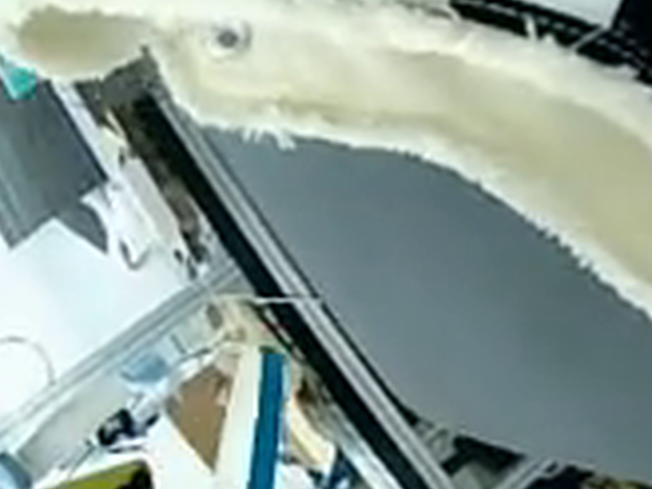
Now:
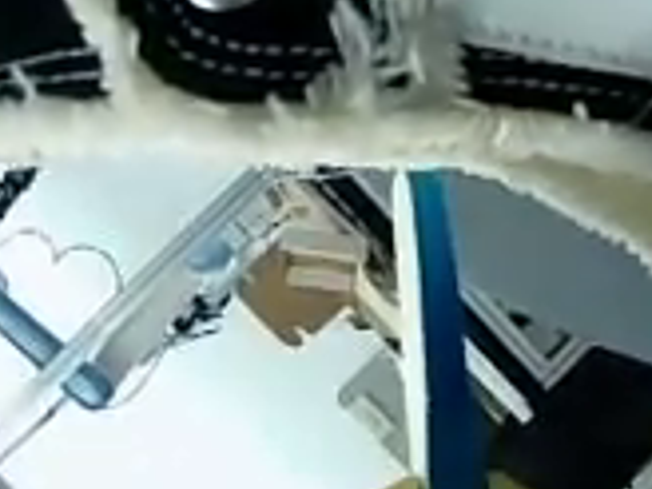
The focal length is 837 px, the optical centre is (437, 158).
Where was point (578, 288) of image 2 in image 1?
[510, 386]
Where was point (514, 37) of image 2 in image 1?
out of view
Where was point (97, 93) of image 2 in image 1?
out of view
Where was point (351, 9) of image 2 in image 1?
out of view
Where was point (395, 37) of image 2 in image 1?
out of view
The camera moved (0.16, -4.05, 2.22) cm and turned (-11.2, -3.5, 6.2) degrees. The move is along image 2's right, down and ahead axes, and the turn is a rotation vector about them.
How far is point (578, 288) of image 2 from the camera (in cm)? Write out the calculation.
Same point in image 1: (510, 386)
Lens distortion: too large to triangulate
Estimated depth: about 45.7 cm
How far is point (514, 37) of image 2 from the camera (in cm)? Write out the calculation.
Same point in image 1: out of view, so can't triangulate
Estimated depth: about 9.8 cm
